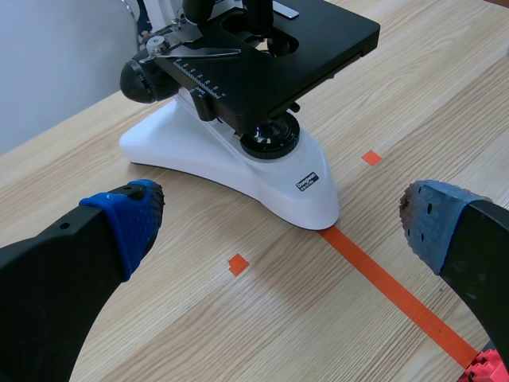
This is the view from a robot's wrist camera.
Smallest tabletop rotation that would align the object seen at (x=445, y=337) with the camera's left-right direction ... 51°
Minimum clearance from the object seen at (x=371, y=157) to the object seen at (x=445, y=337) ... 10 centimetres
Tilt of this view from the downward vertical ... 35°
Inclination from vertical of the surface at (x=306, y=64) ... 87°
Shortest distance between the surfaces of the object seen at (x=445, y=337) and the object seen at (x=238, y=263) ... 9 centimetres
